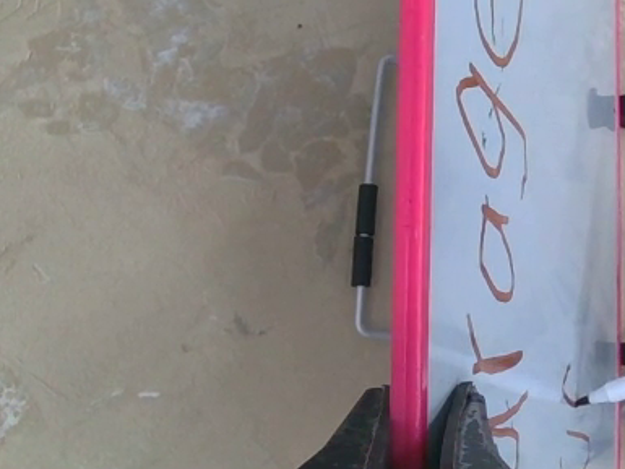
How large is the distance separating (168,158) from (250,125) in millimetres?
44

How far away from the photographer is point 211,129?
0.371 metres

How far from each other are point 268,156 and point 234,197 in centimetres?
2.8

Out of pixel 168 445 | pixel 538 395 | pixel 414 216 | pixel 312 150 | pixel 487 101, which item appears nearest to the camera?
pixel 414 216

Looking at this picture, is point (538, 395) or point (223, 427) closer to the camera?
point (538, 395)

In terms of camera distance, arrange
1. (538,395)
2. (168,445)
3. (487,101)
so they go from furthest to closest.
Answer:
(168,445)
(538,395)
(487,101)

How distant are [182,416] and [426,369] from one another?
249 mm

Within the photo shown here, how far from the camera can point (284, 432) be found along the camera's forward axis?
354mm

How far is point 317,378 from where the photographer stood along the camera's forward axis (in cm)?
36.1

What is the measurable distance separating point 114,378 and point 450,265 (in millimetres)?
248

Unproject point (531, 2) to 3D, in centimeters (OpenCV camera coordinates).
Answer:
(6.6, -7.0, 20.6)

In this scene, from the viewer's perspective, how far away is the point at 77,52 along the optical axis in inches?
14.42

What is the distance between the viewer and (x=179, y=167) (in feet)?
1.200

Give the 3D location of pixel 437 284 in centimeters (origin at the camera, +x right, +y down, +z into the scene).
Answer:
(2.4, 0.9, 13.0)

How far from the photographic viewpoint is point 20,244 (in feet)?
1.145

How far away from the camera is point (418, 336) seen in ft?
0.396

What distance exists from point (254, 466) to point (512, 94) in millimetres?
239

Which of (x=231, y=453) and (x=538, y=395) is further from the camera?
(x=231, y=453)

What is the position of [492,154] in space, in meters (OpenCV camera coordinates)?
(0.044, -0.020, 0.168)

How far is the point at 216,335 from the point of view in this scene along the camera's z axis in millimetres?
356

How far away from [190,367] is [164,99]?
13.2 cm

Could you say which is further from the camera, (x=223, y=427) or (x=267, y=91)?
(x=267, y=91)

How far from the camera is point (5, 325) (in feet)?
1.124
